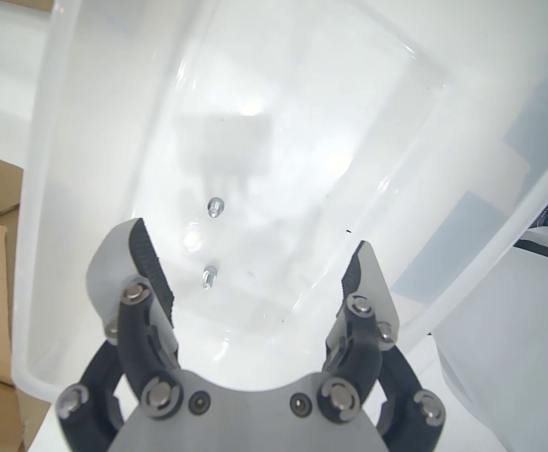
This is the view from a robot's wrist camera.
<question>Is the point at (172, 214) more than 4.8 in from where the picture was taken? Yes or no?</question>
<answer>yes</answer>
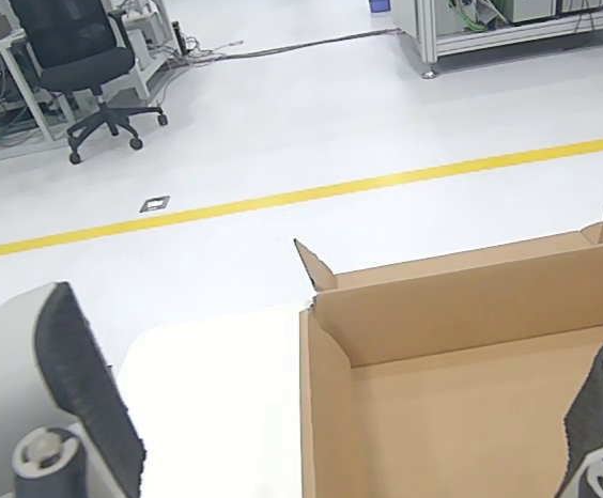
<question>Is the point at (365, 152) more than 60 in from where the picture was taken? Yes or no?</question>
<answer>yes</answer>
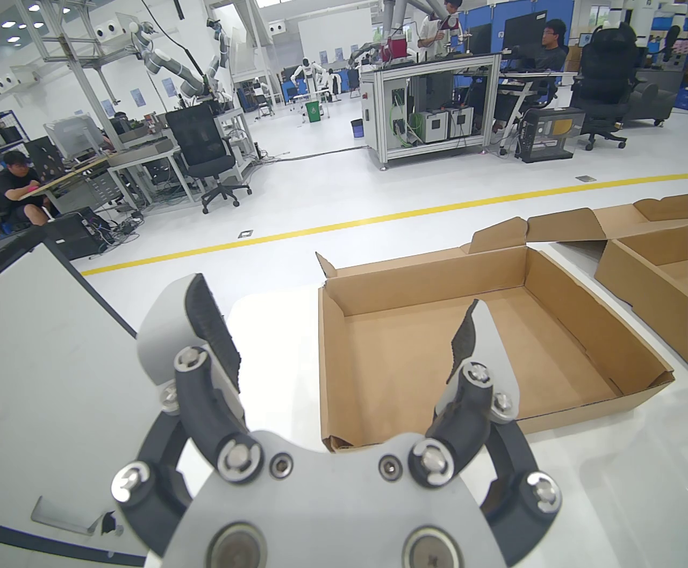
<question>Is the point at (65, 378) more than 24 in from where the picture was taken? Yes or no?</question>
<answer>no</answer>
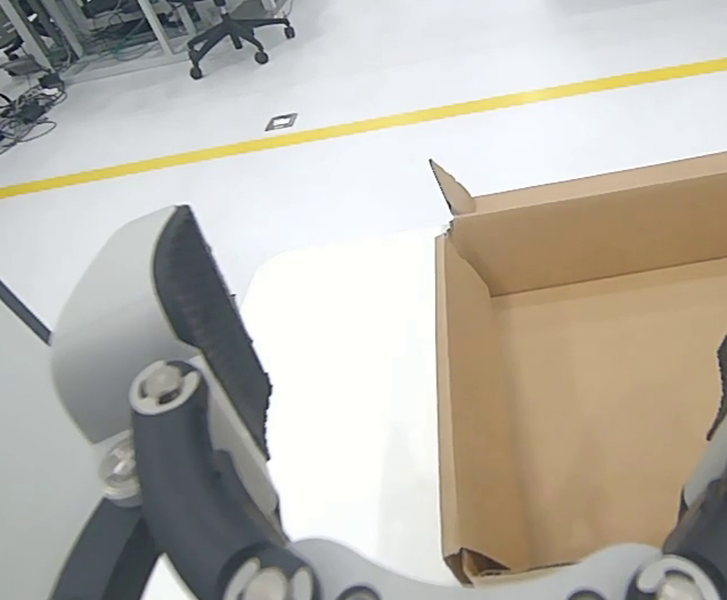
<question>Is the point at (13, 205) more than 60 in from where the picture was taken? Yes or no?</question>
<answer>yes</answer>
